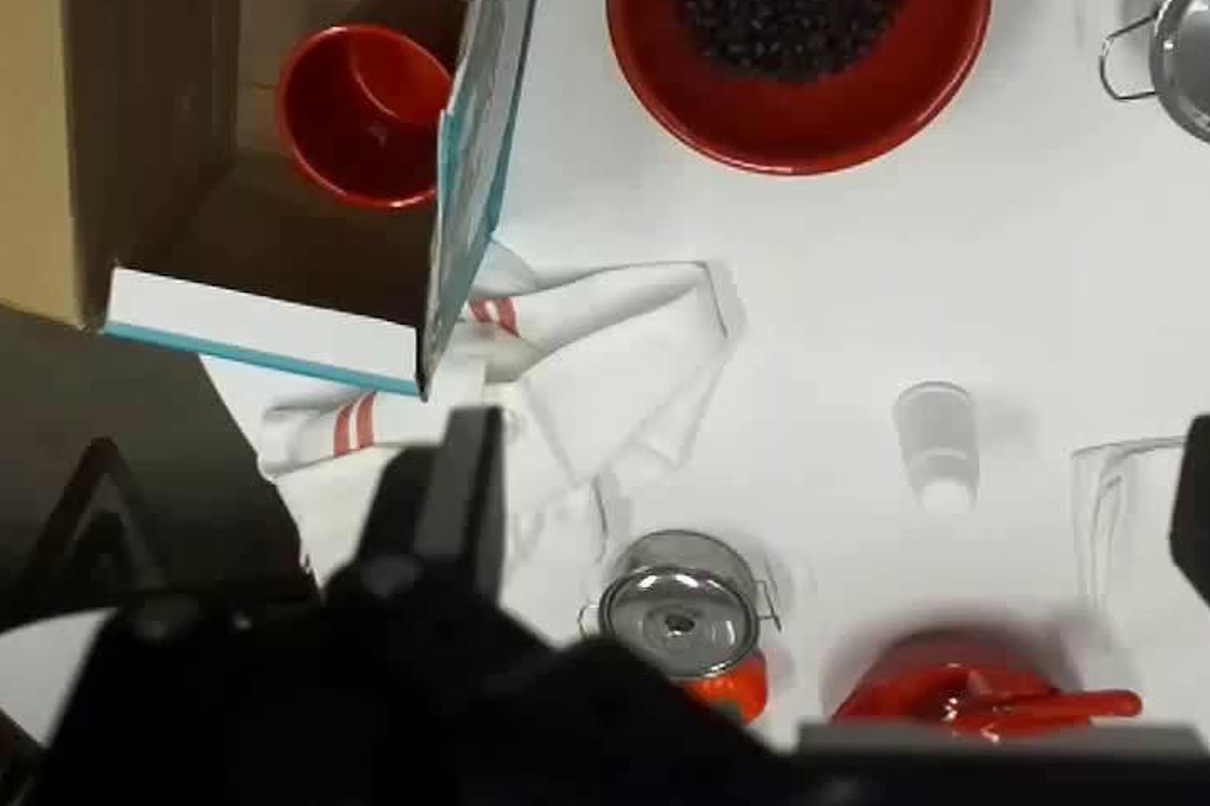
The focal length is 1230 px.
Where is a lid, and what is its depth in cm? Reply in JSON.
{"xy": [680, 620], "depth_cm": 77.8}
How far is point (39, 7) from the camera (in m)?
0.462
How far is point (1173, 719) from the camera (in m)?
0.807
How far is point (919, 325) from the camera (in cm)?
68.2
